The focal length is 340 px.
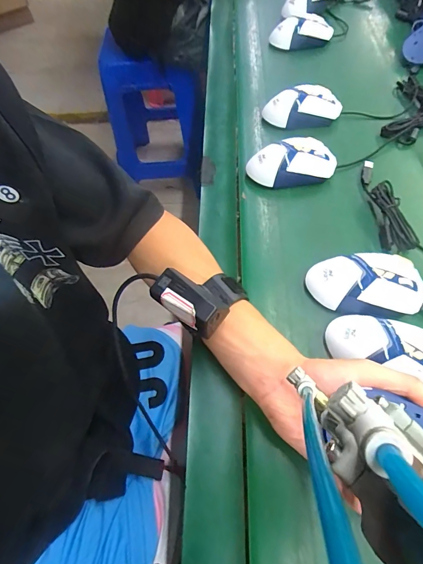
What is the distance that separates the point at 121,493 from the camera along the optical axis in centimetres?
43.9

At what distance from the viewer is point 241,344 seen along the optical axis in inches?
11.95

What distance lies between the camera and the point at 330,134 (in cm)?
54.6

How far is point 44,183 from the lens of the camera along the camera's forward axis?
27.7cm

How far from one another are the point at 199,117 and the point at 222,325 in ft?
3.90

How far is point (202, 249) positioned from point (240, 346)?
11.6 centimetres

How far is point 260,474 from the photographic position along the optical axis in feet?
1.00

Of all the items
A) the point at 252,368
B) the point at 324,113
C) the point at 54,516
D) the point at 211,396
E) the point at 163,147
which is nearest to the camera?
the point at 252,368

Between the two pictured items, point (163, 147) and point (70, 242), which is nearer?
point (70, 242)

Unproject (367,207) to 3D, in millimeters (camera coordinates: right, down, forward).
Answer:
(217, -103, 466)

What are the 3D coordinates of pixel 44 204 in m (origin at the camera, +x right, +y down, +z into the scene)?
(-0.140, -0.065, 0.287)

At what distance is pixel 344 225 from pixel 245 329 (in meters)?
0.25

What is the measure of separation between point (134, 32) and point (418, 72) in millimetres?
942

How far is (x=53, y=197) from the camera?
0.944 feet

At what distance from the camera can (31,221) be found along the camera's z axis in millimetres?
294

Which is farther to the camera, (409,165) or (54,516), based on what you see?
(409,165)

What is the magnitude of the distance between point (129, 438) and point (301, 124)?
54.2 cm

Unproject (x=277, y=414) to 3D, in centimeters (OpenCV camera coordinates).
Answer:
(5.5, 11.0, 28.1)

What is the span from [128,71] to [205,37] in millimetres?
311

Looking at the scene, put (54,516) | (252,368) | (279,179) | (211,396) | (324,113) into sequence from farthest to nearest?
1. (324,113)
2. (279,179)
3. (54,516)
4. (211,396)
5. (252,368)

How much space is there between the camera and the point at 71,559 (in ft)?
1.30

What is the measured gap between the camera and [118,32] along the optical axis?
3.867 feet

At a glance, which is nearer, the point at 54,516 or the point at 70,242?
the point at 70,242
